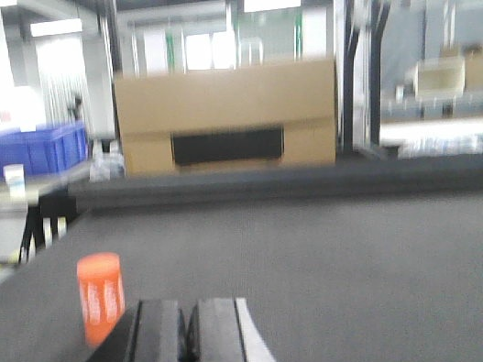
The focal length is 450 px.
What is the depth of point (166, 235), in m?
0.807
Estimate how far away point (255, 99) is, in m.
0.984
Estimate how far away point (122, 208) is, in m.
1.014
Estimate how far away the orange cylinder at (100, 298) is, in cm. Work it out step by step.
Actual size ≈ 4.4 cm
Endpoints: (81, 301), (124, 296)
Size in the image = √((124 − 81)² + (301 − 296)²) = 43 px
Depth = focal length × actual size / size in the image = 450 × 4.4 / 43 = 46.0 cm
